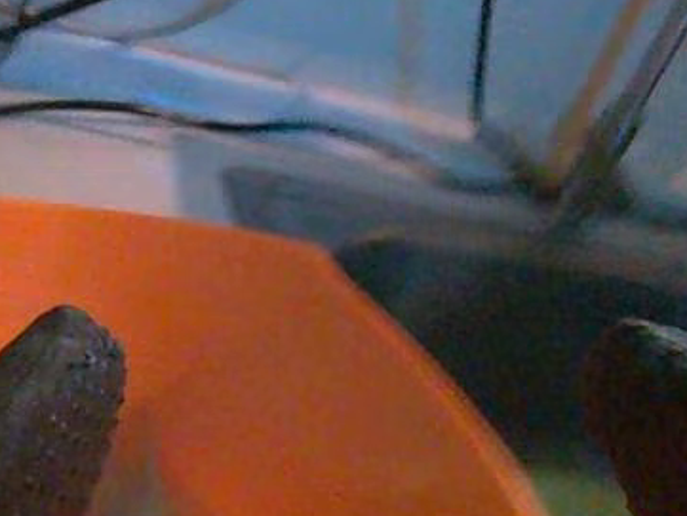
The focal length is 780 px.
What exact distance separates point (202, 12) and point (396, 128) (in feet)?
0.495

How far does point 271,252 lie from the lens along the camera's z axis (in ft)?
0.810

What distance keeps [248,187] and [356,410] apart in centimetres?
23.7

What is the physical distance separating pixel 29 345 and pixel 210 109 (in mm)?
413

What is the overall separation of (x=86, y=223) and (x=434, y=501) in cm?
13.0

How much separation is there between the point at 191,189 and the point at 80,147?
0.063 meters

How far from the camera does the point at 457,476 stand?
0.195 meters

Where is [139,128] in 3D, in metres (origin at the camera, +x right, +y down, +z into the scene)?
(-0.120, -0.075, 0.448)

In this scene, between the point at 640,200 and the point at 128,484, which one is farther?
the point at 640,200

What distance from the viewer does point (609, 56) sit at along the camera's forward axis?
543 mm

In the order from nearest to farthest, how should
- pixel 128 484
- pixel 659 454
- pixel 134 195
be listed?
pixel 659 454, pixel 128 484, pixel 134 195

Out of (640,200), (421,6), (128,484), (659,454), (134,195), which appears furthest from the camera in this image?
(640,200)

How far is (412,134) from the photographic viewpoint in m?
0.535

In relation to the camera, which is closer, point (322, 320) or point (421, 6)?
point (322, 320)

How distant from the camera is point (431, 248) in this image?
471 millimetres

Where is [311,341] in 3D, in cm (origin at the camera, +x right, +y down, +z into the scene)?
(-1.0, 2.5, 23.3)

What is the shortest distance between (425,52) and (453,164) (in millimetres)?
82

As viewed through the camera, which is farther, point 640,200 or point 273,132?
point 640,200

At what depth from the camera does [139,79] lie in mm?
460

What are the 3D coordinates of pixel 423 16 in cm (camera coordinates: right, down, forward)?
(4.9, -15.0, 49.4)

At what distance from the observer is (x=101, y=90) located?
452 mm

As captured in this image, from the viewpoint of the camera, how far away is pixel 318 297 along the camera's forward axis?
240 mm

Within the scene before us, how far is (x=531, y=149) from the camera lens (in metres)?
0.566
